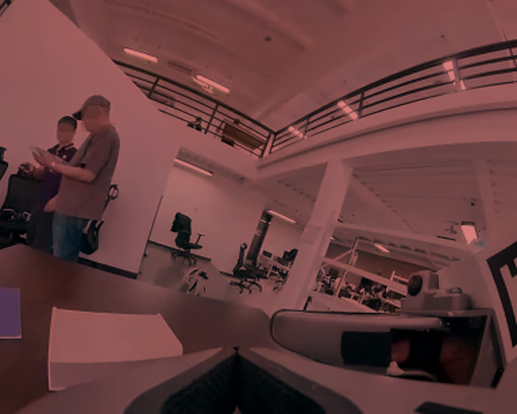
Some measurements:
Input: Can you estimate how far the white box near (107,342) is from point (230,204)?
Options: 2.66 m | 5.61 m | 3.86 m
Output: 5.61 m
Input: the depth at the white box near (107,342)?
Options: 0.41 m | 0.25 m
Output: 0.25 m
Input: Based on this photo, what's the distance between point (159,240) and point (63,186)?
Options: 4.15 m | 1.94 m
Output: 4.15 m
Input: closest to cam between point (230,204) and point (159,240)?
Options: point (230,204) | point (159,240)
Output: point (159,240)
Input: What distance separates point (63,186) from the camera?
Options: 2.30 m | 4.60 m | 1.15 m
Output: 1.15 m
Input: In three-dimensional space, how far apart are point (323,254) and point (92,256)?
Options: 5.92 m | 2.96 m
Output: 2.96 m
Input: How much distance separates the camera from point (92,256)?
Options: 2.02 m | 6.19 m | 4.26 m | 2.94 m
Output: 2.02 m
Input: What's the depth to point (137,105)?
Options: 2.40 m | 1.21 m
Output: 2.40 m
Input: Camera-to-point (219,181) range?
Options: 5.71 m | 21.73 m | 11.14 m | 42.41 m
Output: 5.71 m
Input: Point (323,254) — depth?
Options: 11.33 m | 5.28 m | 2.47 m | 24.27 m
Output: 2.47 m
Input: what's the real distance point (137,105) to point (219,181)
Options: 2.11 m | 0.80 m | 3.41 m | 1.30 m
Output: 3.41 m
